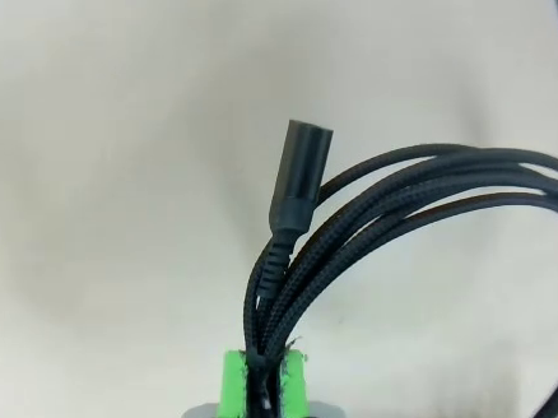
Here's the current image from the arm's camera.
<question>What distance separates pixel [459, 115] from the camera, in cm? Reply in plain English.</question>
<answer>The estimated depth of pixel [459, 115] from the camera is 27.2 centimetres.</answer>
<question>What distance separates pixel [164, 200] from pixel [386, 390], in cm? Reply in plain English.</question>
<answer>A string stretched from pixel [164, 200] to pixel [386, 390] would measure 20.3 centimetres.</answer>
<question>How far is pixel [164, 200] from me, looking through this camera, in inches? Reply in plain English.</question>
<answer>Pixel [164, 200] is at a depth of 10.7 inches.</answer>
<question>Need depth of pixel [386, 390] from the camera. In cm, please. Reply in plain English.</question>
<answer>Pixel [386, 390] is at a depth of 30.8 centimetres.</answer>
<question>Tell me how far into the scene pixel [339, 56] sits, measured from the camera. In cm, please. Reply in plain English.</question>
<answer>In camera coordinates, pixel [339, 56] has a depth of 26.2 centimetres.</answer>
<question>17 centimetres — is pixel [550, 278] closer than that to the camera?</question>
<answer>no</answer>
